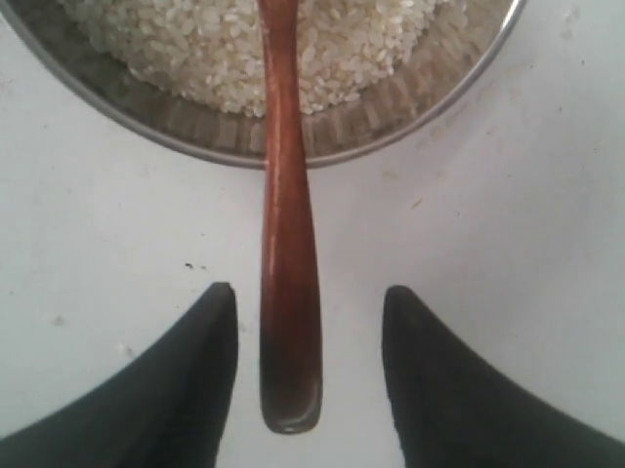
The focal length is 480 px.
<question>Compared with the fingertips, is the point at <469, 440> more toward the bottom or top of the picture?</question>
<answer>Bottom.</answer>
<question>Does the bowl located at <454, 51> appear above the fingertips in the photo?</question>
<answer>Yes.</answer>
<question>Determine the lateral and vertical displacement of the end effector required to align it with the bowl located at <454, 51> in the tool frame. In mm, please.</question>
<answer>Right 41 mm, up 67 mm.</answer>
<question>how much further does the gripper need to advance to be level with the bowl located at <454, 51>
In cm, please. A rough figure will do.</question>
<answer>Approximately 4 cm.</answer>
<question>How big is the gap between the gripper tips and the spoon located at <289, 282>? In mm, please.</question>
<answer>Approximately 20 mm.</answer>
